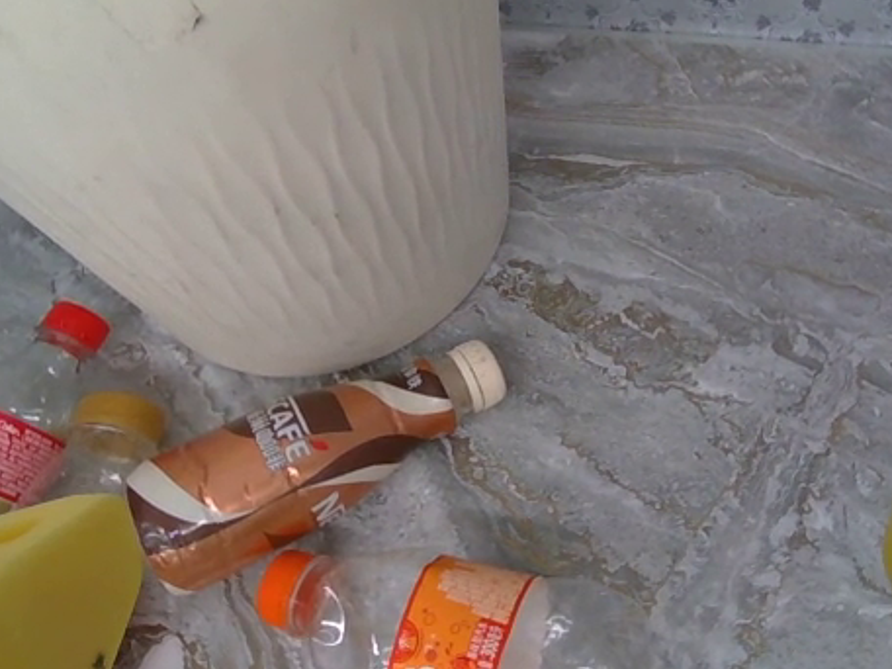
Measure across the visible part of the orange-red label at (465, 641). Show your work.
Actual span ≈ 3.8 cm
Edge pixels: (403, 621), (502, 653)
Apparent span = sqrt((502 - 403)^2 + (653 - 621)^2) = 104 px
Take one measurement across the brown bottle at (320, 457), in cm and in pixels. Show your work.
Actual span ≈ 5.3 cm
Edge pixels: (292, 396), (345, 509)
Apparent span = sqrt((345 - 292)^2 + (509 - 396)^2) = 125 px
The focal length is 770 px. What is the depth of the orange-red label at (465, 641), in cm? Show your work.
Depth = focal length * actual span / apparent span = 770 * 3.8 / 104 = 28.1 cm
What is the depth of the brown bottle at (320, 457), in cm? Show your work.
Depth = focal length * actual span / apparent span = 770 * 5.3 / 125 = 32.6 cm
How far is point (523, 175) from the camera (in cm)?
45.5
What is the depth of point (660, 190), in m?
0.44
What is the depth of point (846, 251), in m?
0.40
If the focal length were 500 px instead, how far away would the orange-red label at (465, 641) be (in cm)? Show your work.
Depth = focal length * actual span / apparent span = 500 * 3.8 / 104 = 18.3 cm
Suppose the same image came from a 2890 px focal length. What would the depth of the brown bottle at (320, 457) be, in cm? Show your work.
Depth = focal length * actual span / apparent span = 2890 * 5.3 / 125 = 122.5 cm
